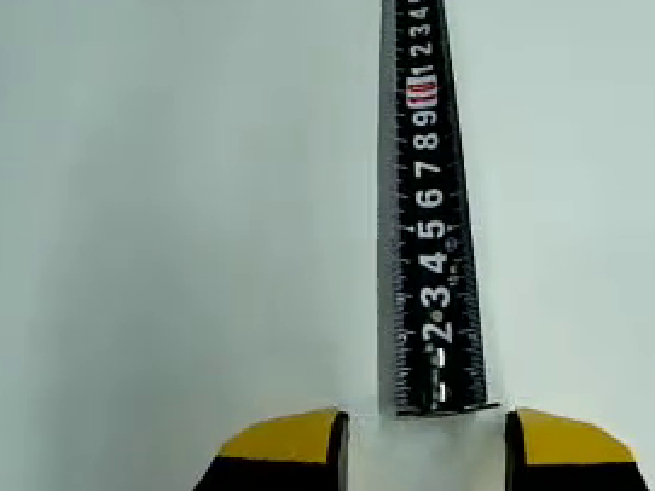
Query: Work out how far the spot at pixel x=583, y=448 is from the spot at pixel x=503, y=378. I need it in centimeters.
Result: approx 5 cm
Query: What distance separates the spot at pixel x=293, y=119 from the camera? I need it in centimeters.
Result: Close to 17 cm.
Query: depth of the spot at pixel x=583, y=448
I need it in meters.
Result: Estimated at 0.09 m.
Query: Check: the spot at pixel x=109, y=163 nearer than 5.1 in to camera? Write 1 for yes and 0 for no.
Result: 0
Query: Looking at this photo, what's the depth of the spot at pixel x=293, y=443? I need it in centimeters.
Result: It's roughly 9 cm from the lens.
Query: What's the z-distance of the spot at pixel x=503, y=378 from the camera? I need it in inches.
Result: Somewhere near 5 in.
